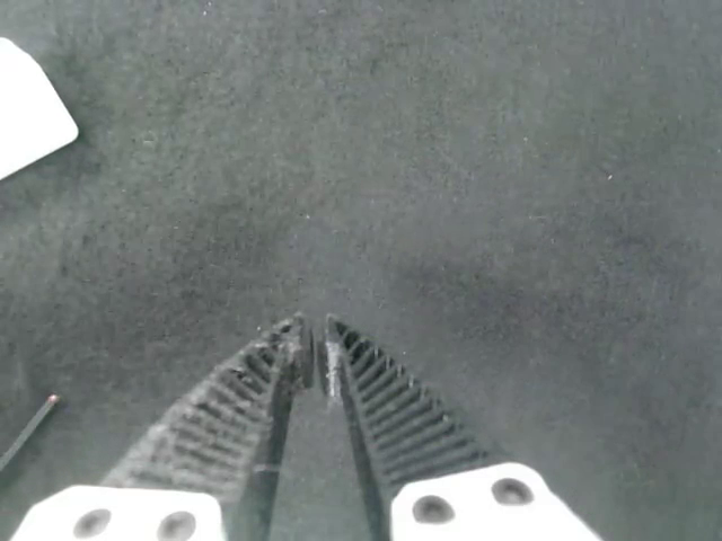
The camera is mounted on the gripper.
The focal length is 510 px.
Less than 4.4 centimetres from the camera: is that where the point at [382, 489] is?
no
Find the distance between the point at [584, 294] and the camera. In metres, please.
0.193
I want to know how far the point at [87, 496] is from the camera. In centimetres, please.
7.5
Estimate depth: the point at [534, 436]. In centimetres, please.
19.1
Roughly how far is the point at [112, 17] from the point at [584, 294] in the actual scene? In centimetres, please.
19.3
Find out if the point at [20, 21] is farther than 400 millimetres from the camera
no
